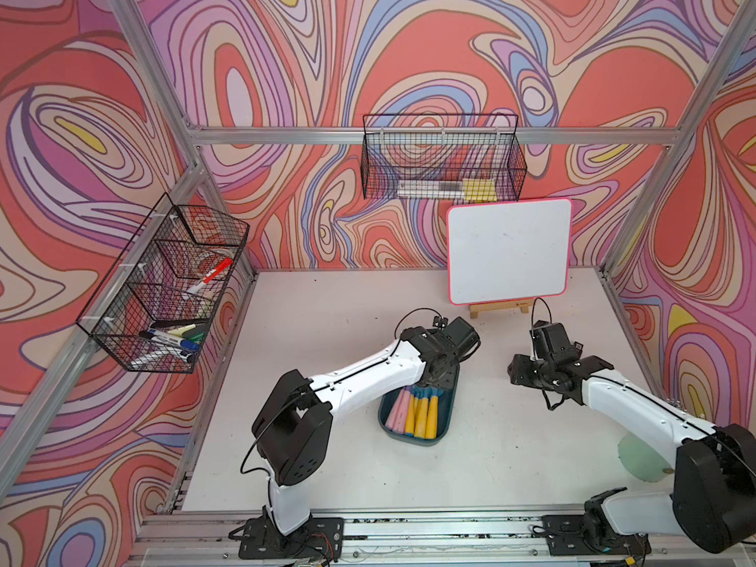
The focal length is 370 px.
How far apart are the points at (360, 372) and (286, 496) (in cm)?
21.3
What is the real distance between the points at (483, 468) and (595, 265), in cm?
81.4
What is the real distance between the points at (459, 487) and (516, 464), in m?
0.141
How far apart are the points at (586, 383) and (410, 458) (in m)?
0.438
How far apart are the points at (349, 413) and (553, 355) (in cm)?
39.4
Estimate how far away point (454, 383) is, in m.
0.769
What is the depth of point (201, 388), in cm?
99.4
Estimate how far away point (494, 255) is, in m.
1.041
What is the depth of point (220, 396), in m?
0.952
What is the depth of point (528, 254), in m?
1.051
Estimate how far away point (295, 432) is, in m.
0.463
